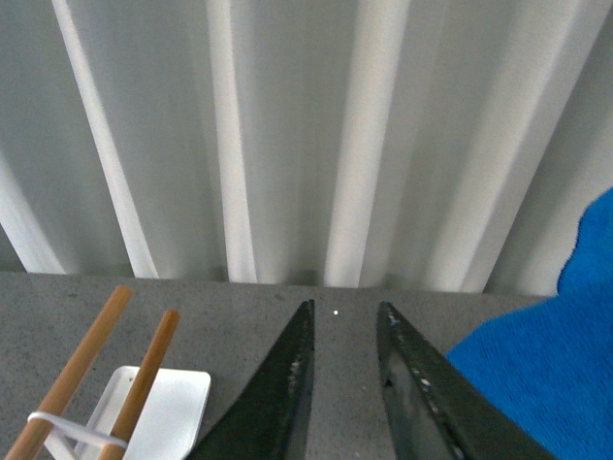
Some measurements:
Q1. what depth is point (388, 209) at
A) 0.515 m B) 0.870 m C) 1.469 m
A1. A)

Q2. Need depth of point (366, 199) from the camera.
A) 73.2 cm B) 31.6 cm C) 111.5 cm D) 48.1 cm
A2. D)

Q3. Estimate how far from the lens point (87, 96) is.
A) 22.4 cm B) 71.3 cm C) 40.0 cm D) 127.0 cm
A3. C)

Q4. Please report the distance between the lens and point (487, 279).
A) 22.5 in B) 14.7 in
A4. A)

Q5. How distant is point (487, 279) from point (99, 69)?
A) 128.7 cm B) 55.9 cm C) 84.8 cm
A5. B)

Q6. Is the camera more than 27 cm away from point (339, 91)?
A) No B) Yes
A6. B)

